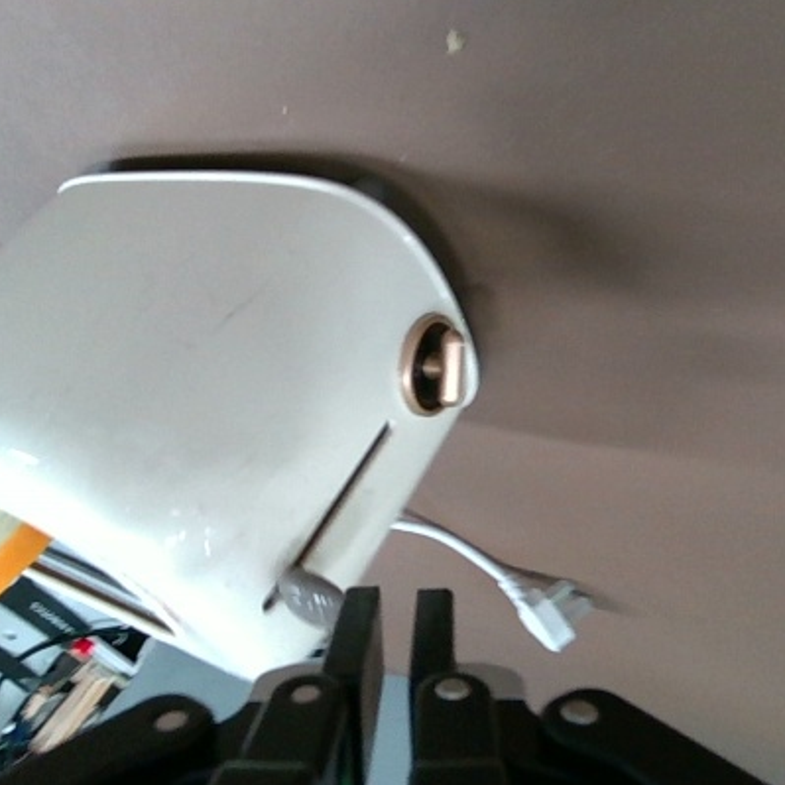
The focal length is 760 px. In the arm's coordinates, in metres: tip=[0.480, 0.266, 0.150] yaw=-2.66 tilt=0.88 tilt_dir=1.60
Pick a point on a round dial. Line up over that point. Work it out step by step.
Round dial: pixel (437, 366)
Spot straight below the gripper: (646, 181)
Offset right in the picture: about -0.052 m
Offset up in the picture: about -0.073 m
Picture right, in the arm's axes = (cos(yaw), sin(yaw)) = (cos(-2.66), sin(-2.66)) = (-0.886, -0.463)
Picture up, in the arm's axes = (-sin(yaw), cos(yaw)) = (0.463, -0.886)
Move = offset right * picture right + offset up * picture up = -0.052 * (-0.886, -0.463) + (-0.073) * (0.463, -0.886) = (0.012, 0.089) m
Goal = tip + move = (0.480, 0.266) + (0.012, 0.089) = (0.492, 0.355) m
Length of the move = sqrt(0.012^2 + 0.089^2) = 0.090 m
Already lined up (within 0.02 m)? 0.090 >= 0.02, so no
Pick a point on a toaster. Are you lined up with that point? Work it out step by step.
Toaster: pixel (185, 390)
Spot straight below the gripper: (646, 181)
Offset right in the picture: about -0.098 m
Offset up in the picture: about -0.030 m
Picture right, in the arm's axes = (cos(yaw), sin(yaw)) = (cos(-2.66), sin(-2.66)) = (-0.886, -0.463)
Picture up, in the arm's axes = (-sin(yaw), cos(yaw)) = (0.463, -0.886)
Move = offset right * picture right + offset up * picture up = -0.098 * (-0.886, -0.463) + (-0.030) * (0.463, -0.886) = (0.073, 0.072) m
Goal = tip + move = (0.480, 0.266) + (0.073, 0.072) = (0.553, 0.338) m
Length of the move = sqrt(0.073^2 + 0.072^2) = 0.103 m
Lined up (within 0.02 m)? 0.103 >= 0.02, so no
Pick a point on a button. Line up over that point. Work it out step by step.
Button: pixel (307, 591)
Spot straight below the gripper: (646, 181)
Offset right in the picture: about -0.043 m
Offset up in the picture: about -0.065 m
Picture right, in the arm's axes = (cos(yaw), sin(yaw)) = (cos(-2.66), sin(-2.66)) = (-0.886, -0.463)
Picture up, in the arm's axes = (-sin(yaw), cos(yaw)) = (0.463, -0.886)
Move = offset right * picture right + offset up * picture up = -0.043 * (-0.886, -0.463) + (-0.065) * (0.463, -0.886) = (0.008, 0.077) m
Goal = tip + move = (0.480, 0.266) + (0.008, 0.077) = (0.488, 0.343) m
Length of the move = sqrt(0.008^2 + 0.077^2) = 0.077 m
Already lined up (within 0.02 m)? 0.077 >= 0.02, so no
